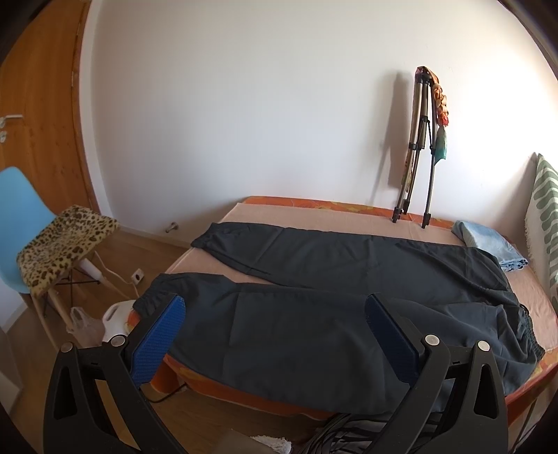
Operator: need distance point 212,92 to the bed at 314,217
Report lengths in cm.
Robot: About 59.3 centimetres apart.
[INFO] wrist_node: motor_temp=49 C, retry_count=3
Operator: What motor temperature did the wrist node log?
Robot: 49 C
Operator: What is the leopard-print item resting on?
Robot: The blue chair.
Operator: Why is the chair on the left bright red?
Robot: It isn't red; it's light blue.
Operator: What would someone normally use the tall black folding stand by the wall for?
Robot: A tripod is normally used to hold a camera or similar device steady.
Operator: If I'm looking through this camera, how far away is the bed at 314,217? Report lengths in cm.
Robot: About 63.6 centimetres from the camera.
